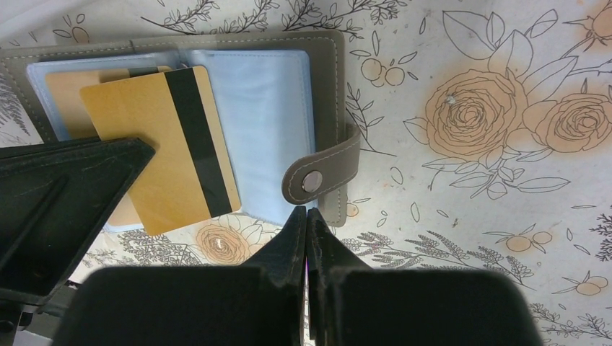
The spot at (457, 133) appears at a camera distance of 14.1 cm.
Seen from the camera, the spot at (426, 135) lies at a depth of 14.5 cm.
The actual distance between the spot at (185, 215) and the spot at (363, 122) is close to 10.9 cm.
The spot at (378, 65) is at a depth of 13.5 cm.
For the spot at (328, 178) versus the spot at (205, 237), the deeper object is the spot at (205, 237).
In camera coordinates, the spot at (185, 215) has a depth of 17.4 cm.
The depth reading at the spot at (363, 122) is 14.9 cm.
